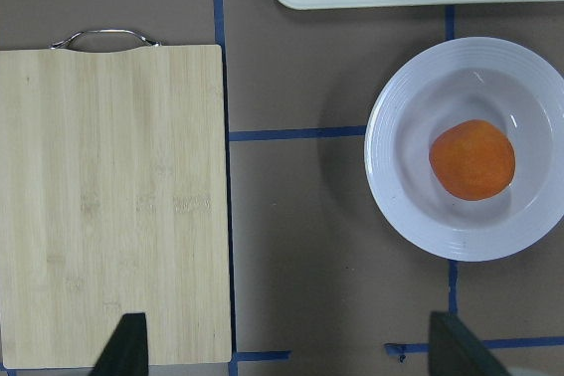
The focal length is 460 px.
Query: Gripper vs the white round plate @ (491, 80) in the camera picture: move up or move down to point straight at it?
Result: The gripper should go up.
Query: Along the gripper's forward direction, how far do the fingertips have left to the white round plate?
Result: About 31.5 centimeters.
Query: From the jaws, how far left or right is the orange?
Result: It's 19.2 centimeters to the right.
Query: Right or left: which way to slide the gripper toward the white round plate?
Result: My answer: right.
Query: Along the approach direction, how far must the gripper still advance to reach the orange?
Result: Approx. 26.5 centimeters.
